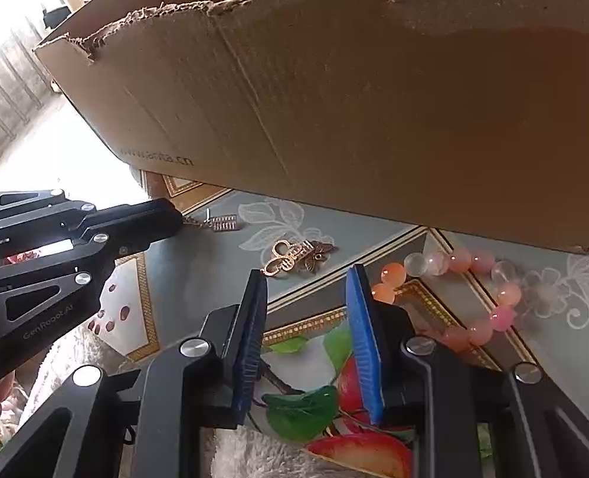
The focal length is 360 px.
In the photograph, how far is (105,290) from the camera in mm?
192

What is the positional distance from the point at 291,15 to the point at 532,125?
75 mm

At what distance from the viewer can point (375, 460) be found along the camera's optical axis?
0.366ft

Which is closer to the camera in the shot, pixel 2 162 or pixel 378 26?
pixel 378 26

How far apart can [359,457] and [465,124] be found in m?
0.119

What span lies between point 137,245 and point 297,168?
9.3cm

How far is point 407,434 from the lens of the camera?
4.46 inches

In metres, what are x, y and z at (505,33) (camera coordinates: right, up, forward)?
(0.049, 0.046, 0.063)

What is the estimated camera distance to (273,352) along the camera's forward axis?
14.7 cm

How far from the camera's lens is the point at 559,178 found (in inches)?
3.68

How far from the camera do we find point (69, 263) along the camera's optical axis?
0.457ft

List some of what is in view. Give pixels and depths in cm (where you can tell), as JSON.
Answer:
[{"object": "cardboard box", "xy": [396, 85], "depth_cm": 9.3}, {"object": "silver chain pendant", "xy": [222, 224]}]

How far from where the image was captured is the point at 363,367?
0.293ft

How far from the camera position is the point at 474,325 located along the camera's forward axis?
125 millimetres

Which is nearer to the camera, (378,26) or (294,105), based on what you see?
(378,26)

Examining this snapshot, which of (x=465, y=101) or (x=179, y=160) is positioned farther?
(x=179, y=160)

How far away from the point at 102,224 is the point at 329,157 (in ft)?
0.380

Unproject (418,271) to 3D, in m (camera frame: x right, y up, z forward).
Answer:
(0.051, -0.014, 0.144)
